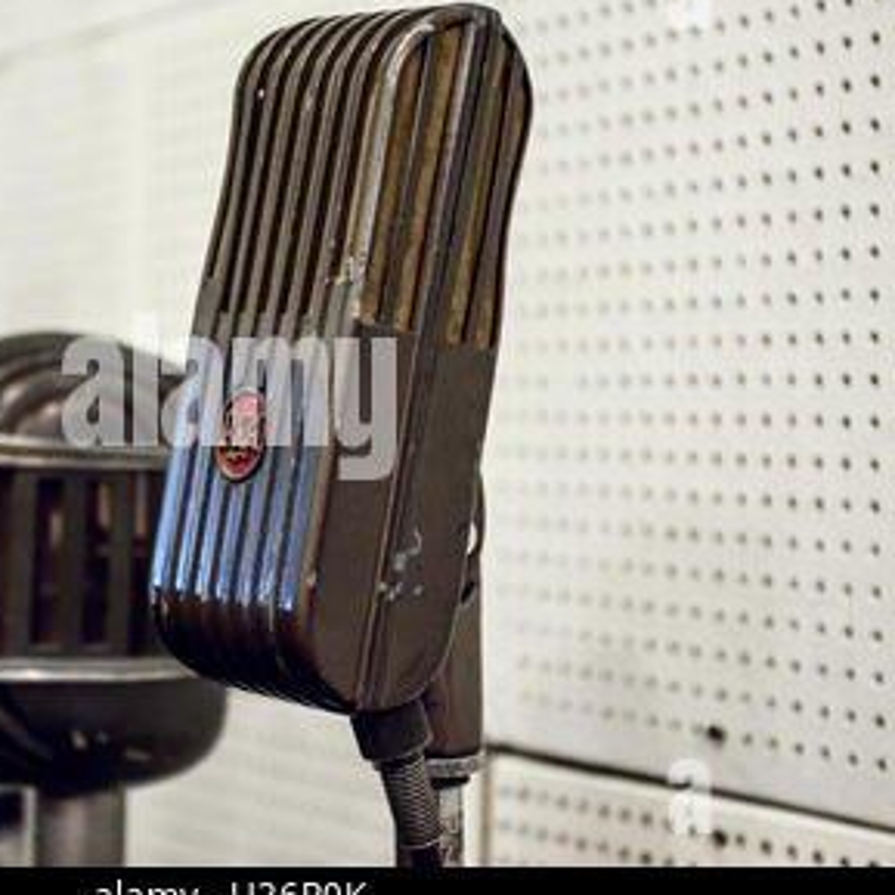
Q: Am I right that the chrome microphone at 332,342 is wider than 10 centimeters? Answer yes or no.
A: no
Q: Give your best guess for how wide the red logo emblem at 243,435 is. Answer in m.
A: 0.011 meters
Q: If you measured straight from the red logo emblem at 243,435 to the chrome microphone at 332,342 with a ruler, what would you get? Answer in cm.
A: 3.7 centimeters
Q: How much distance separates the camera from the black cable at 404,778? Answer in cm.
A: 68.6 centimeters
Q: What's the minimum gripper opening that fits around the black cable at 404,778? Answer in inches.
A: 0.5 inches
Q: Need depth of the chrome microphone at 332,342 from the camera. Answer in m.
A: 0.647 meters
